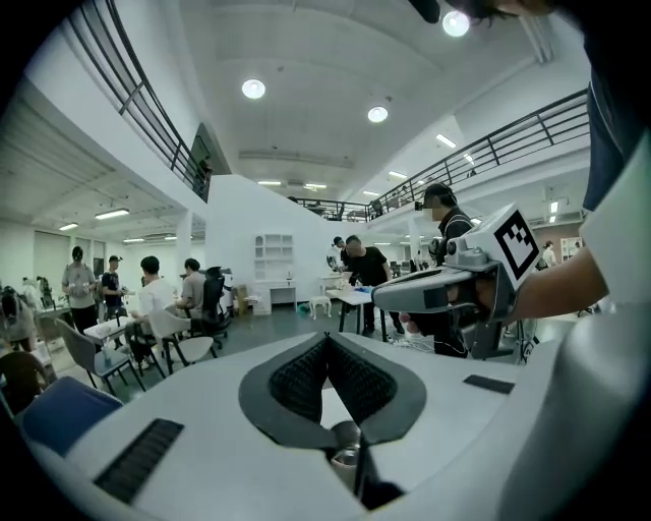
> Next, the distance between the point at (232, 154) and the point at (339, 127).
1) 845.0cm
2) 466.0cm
2
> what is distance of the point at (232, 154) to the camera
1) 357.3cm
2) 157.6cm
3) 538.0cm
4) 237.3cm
3
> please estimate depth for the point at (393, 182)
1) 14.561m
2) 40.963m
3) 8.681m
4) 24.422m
3
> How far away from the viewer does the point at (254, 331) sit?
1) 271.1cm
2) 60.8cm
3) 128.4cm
1
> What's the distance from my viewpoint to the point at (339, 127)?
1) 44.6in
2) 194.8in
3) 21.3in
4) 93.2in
2
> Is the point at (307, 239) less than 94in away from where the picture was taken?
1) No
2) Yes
1
